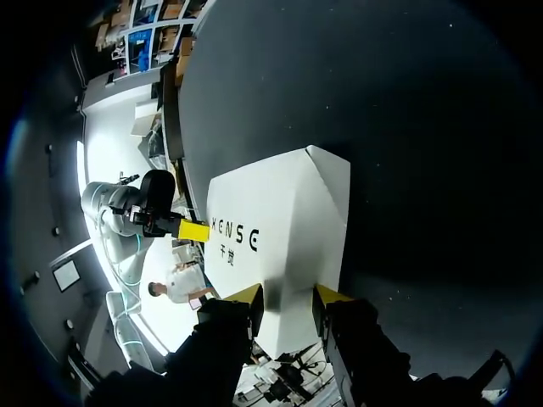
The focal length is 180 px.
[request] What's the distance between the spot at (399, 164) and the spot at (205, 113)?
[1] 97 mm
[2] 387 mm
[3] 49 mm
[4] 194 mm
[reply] 2
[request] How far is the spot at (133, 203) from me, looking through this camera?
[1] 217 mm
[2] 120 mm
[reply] 1
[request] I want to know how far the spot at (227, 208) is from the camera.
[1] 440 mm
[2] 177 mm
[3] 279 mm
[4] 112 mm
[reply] 2
